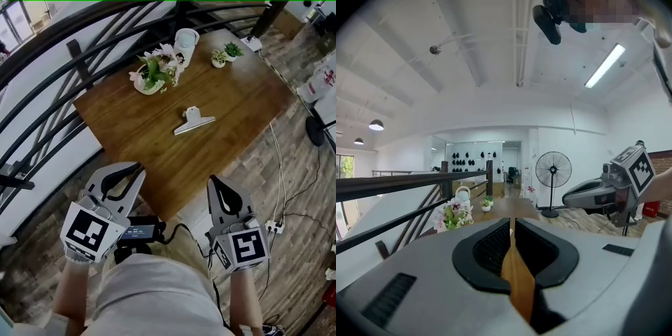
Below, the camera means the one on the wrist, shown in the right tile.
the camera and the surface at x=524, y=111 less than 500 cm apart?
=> Yes
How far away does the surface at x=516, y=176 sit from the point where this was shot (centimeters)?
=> 476.7 cm
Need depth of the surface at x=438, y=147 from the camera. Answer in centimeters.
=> 393.0 cm
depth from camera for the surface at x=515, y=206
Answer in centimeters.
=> 82.8 cm
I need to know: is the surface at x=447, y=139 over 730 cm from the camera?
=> No
